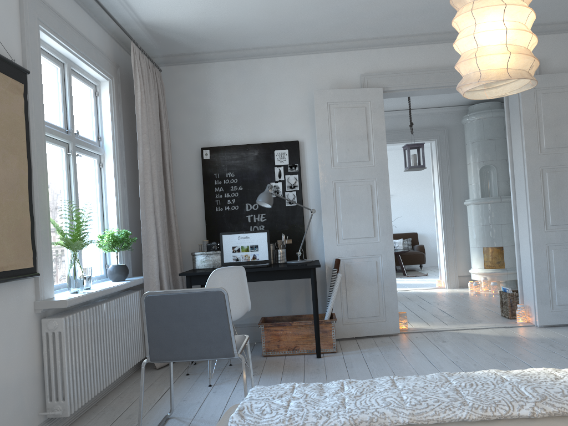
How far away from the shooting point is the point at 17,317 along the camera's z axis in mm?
2528

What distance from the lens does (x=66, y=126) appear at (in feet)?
11.1

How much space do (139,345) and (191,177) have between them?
1.71m

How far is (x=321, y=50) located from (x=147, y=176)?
6.84 feet

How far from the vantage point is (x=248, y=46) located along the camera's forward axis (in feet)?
15.3

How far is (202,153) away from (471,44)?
3118mm

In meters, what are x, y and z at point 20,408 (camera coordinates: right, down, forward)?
(-1.34, 0.95, 2.50)

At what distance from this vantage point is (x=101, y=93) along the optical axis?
13.0 ft

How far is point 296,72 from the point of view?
4784mm

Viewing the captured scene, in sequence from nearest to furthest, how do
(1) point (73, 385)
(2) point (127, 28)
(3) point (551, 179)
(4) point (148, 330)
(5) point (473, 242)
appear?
(4) point (148, 330)
(1) point (73, 385)
(2) point (127, 28)
(3) point (551, 179)
(5) point (473, 242)

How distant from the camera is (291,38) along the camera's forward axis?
179 inches

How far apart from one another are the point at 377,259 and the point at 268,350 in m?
1.34

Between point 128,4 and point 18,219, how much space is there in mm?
1998

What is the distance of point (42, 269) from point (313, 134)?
9.26 feet

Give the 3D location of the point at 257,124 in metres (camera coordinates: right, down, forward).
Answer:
(-0.26, -0.95, 4.79)

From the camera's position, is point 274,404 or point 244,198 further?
point 244,198

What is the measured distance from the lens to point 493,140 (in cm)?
710

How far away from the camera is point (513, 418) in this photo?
1156 millimetres

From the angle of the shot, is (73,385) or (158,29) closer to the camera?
(73,385)

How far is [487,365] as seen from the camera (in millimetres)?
3502

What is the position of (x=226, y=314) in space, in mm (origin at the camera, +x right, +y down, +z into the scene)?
(-279, 451, 2391)

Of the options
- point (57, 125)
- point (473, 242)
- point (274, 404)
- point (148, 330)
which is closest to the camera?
point (274, 404)
